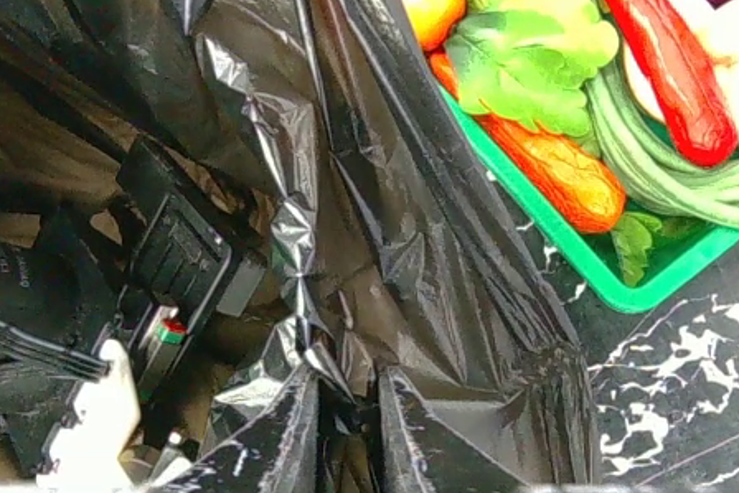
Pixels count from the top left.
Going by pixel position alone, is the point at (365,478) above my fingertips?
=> no
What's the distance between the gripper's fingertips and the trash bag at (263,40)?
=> about 78 mm
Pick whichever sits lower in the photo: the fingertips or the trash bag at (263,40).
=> the fingertips
